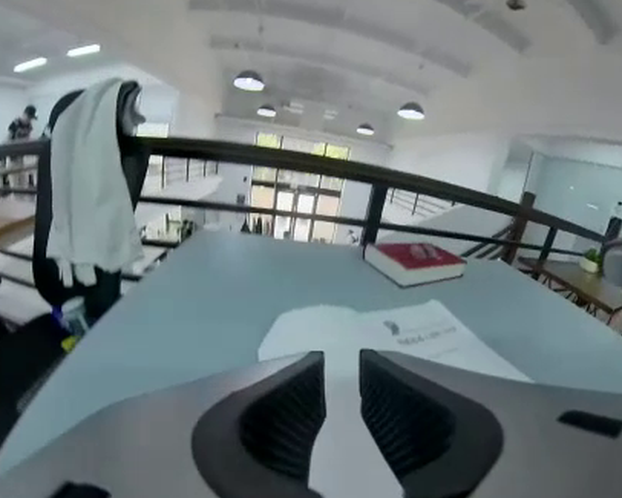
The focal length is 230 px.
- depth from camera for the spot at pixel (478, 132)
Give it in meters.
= 3.50
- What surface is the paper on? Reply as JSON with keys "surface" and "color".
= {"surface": "table", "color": "light blue-grey"}
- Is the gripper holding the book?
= No, it isn't.
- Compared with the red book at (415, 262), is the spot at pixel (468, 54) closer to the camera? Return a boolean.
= false
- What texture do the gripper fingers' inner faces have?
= Ridged, with fine parallel lines
